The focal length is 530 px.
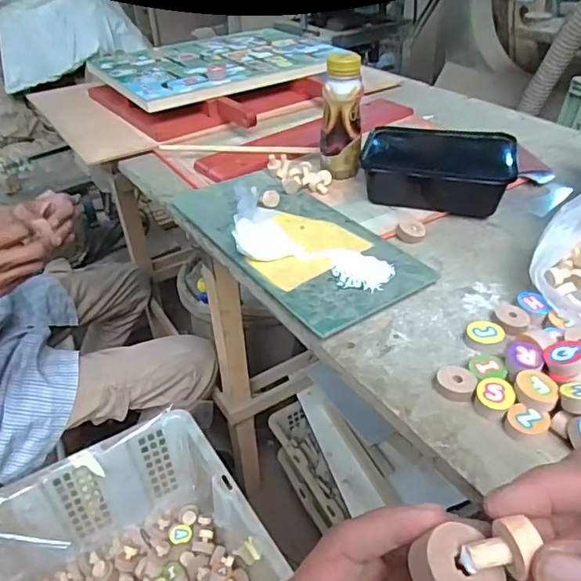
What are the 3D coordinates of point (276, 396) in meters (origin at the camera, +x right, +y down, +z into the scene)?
(-0.028, 0.205, 1.020)

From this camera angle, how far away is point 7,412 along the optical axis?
79.4 centimetres

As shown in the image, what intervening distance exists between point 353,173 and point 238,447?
24.96 inches

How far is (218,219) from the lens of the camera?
619 millimetres

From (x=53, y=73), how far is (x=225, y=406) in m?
1.522

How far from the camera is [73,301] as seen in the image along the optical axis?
1.035 metres

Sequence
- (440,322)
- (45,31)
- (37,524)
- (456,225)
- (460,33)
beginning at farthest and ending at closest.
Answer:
(460,33), (45,31), (37,524), (456,225), (440,322)

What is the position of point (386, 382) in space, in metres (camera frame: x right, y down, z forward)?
(0.077, 0.074, 0.421)

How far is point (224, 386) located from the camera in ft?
3.197

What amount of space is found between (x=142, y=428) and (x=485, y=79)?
2.047 m

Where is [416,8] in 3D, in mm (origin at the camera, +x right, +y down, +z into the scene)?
(437, -975, 1822)

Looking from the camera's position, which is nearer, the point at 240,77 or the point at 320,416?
the point at 240,77

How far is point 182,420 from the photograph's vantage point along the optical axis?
0.766 meters

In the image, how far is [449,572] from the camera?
17.8cm

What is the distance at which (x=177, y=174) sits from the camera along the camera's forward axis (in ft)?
2.373

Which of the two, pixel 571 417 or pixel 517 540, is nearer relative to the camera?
pixel 517 540

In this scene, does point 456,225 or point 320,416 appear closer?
point 456,225

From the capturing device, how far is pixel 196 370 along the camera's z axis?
0.915 meters

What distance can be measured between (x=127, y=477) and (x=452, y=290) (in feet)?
1.836

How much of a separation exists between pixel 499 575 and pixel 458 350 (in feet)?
0.908

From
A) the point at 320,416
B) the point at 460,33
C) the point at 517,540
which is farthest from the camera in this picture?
the point at 460,33

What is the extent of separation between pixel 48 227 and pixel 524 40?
221.4cm

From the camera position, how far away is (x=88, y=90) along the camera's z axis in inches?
39.25
